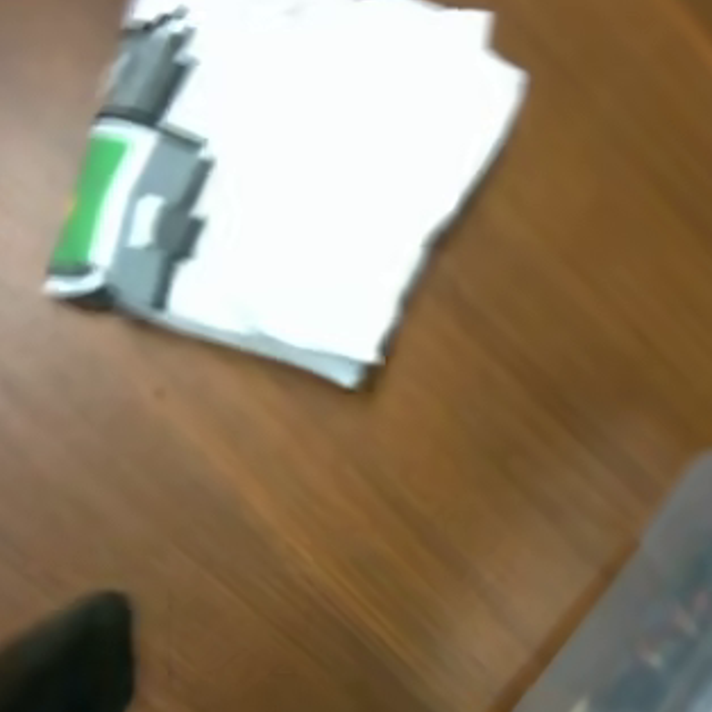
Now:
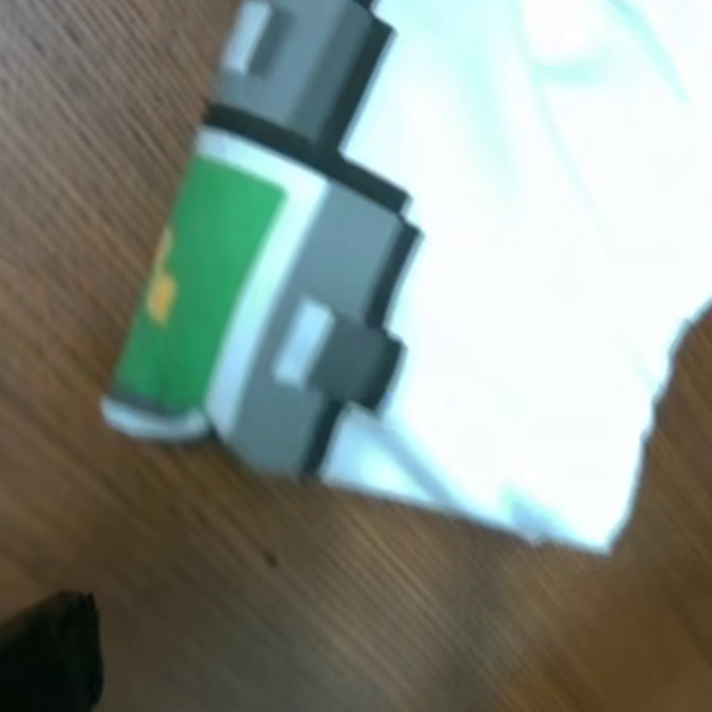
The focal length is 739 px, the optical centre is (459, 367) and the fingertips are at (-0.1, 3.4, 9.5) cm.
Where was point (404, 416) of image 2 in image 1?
[206, 259]
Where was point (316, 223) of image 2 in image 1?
[149, 155]
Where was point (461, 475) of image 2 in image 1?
[257, 304]
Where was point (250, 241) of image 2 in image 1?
[110, 168]
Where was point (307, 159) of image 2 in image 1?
[144, 123]
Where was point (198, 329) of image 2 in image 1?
[87, 220]
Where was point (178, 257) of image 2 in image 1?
[78, 186]
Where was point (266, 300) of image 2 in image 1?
[122, 200]
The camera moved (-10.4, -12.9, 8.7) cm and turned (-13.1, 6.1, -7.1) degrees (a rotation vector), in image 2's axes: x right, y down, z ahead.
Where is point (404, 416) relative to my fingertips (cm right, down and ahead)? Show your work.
Match in image 1: (206, 259)
Lens distortion: small
Without the rotation = (206, 259) rotated by (13.1, -6.1, 7.1) degrees = (121, 28)
Disparity in y = 28 - 416 = -388 px
Pixels from centre = 28 - 367 = -339 px
Depth = (focal length × move down - pixels from centre × move ahead) / disparity = (739 × (-12.9) - (-339) × 8.7) / (-388) = (-9533.1 - (-2949.3)) / (-388) = -6583.8 / (-388) = 17.0 cm
Right of the camera = (x - centre x) × depth / focal length = (404 - 459) × 17.0 / 739 = -1.3 cm
Down from the camera = (y - centre y) × depth / focal length = (416 - 367) × 17.0 / 739 = 1.1 cm
From the fingertips = (right, down, depth) - fingertips = (-1.3, 1.1, 17.0) - (-0.1, 3.4, 9.5) = (-1.2, -2.3, 7.5) cm
Between the fingers? no
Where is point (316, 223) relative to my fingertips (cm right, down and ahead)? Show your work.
Match in image 1: (149, 155)
Lens distortion: small
Without the rotation = (149, 155) rotated by (13.1, -6.1, 7.1) degrees = (56, -113)
Disparity in y = -113 - 223 = -336 px
Pixels from centre = -113 - 367 = -480 px
Depth = (focal length × move down - pixels from centre × move ahead) / disparity = (739 × (-12.9) - (-480) × 8.7) / (-336) = (-9533.1 - (-4176)) / (-336) = -5357.1 / (-336) = 15.9 cm
Right of the camera = (x - centre x) × depth / focal length = (316 - 459) × 15.9 / 739 = -3.1 cm
Down from the camera = (y - centre y) × depth / focal length = (223 - 367) × 15.9 / 739 = -3.1 cm
From the fingertips = (right, down, depth) - fingertips = (-3.1, -3.1, 15.9) - (-0.1, 3.4, 9.5) = (-3.0, -6.5, 6.4) cm
Between the fingers? no
